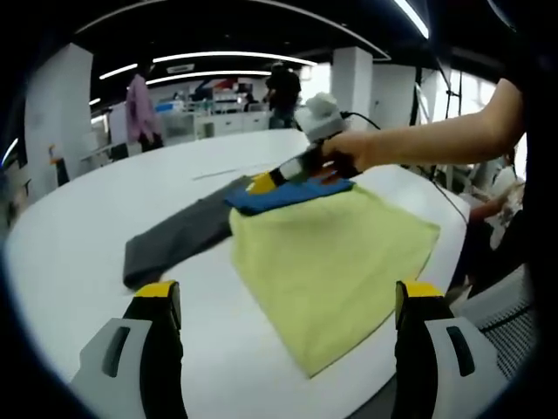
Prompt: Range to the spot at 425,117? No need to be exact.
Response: Approximately 64 centimetres.

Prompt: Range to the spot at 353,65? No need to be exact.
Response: Approximately 309 centimetres.

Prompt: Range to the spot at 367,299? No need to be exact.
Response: Approximately 19 centimetres.

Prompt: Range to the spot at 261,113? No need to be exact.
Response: Approximately 242 centimetres.

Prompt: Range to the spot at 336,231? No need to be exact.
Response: Approximately 30 centimetres.

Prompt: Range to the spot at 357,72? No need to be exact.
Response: Approximately 316 centimetres.

